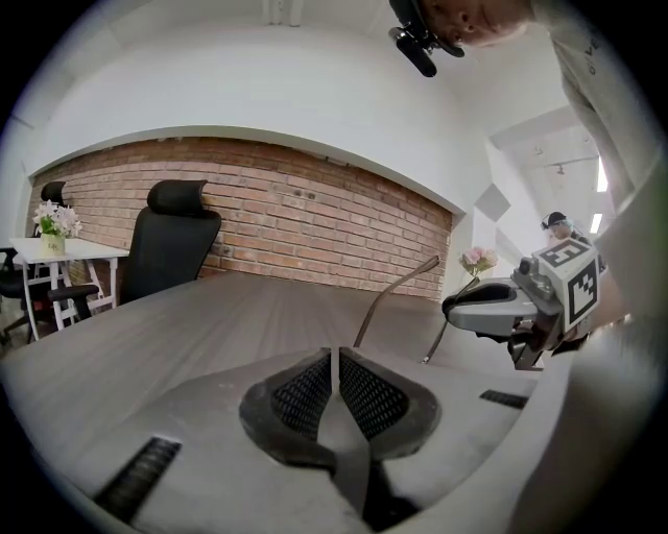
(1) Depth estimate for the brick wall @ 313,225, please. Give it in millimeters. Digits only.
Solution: 799
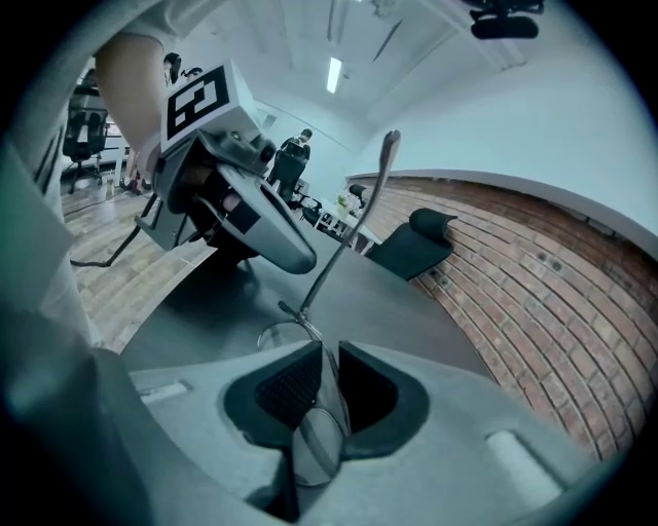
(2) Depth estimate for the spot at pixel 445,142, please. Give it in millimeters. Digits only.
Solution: 847
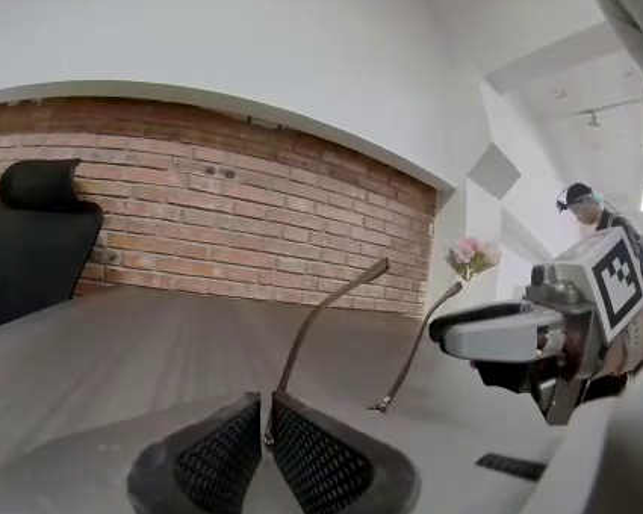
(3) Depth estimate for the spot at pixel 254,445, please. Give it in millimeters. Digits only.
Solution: 85
